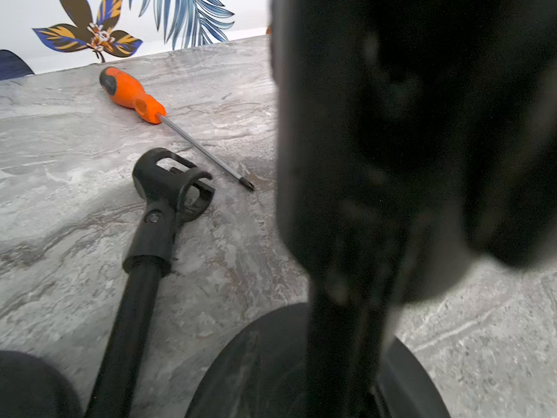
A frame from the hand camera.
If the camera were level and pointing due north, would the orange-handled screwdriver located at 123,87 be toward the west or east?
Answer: West
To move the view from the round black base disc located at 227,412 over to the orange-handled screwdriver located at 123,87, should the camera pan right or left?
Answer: Left
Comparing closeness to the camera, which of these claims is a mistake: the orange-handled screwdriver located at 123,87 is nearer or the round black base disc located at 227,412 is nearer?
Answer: The orange-handled screwdriver is nearer
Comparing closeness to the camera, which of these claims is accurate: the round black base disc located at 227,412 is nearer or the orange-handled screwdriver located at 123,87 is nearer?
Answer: The round black base disc is nearer
